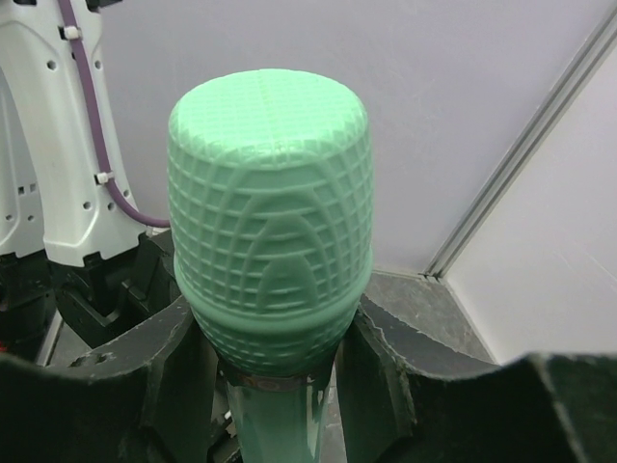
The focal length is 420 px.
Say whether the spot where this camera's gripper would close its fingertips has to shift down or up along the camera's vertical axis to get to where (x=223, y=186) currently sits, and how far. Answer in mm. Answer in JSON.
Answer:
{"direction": "up", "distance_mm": 24}

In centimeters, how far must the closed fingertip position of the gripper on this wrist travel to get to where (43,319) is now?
44.2

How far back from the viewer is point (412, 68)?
68.8 centimetres

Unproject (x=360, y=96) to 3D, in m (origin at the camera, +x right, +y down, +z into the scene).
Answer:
(0.085, -0.224, 0.701)

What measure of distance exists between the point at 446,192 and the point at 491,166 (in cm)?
9.5

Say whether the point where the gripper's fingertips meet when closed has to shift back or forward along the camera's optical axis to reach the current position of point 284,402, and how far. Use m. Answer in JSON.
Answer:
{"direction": "back", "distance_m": 0.039}

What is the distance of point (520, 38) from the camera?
0.690 meters

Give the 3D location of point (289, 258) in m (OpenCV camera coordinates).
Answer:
(-0.003, 0.005, 0.072)

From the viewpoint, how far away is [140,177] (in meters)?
0.711

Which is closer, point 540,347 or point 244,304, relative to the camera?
point 244,304

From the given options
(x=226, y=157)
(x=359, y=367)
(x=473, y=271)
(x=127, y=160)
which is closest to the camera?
(x=226, y=157)

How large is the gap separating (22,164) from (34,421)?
383 mm

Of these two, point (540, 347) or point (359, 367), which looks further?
point (540, 347)

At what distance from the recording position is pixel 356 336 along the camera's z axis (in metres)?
0.095

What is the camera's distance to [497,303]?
2.698 feet

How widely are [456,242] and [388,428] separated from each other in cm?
91.8

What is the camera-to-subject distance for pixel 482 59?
0.700 meters

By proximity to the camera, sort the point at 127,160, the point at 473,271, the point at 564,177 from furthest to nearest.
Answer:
the point at 473,271 > the point at 564,177 > the point at 127,160

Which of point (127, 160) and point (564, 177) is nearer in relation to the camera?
point (127, 160)

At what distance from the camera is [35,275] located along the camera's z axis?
387 millimetres

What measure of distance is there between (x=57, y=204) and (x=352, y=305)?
27.4 centimetres

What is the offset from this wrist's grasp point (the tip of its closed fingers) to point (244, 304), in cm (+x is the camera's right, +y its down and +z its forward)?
(0.0, -0.4, -7.1)

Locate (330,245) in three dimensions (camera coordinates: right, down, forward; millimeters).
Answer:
(4, 2, 74)

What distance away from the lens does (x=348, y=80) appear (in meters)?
0.679

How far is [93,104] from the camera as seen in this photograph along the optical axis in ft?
0.904

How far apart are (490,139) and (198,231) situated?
0.830m

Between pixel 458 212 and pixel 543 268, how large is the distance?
0.677 ft
